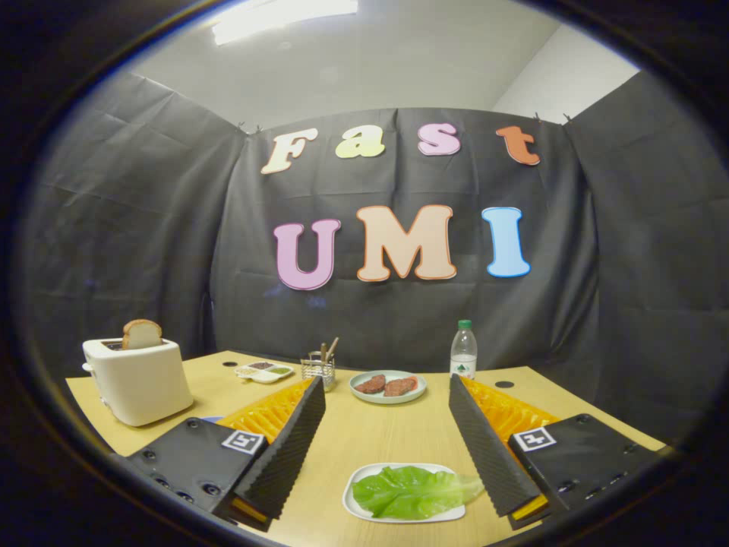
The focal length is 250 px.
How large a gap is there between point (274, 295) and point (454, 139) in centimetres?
115.0

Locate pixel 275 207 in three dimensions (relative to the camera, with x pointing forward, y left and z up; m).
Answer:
(1.105, 0.432, 0.359)

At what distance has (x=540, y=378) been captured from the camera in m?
0.50

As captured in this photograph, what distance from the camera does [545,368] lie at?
682mm

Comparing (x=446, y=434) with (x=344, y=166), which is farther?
(x=344, y=166)

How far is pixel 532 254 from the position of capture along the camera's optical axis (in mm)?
781

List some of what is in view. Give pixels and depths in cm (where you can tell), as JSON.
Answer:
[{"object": "pale round plate", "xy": [388, 396], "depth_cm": 50.2}, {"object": "small divided sauce dish", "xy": [264, 371], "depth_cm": 71.5}, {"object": "clear water bottle", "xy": [463, 351]}, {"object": "small white tray", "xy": [348, 499]}, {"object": "green lettuce leaf", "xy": [413, 491]}, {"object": "white toaster", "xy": [137, 379]}]

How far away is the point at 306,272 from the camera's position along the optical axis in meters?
1.00

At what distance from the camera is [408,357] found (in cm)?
85.6

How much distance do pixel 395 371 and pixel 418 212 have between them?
0.67m

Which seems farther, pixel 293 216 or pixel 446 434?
pixel 293 216

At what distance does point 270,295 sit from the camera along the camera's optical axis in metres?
1.02

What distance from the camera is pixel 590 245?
0.68 m

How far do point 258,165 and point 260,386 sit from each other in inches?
48.89

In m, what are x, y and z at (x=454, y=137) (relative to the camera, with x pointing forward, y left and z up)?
(0.959, -0.401, 0.751)

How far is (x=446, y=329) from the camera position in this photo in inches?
32.92

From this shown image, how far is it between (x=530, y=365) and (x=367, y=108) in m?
1.73

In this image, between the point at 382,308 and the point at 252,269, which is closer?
the point at 382,308
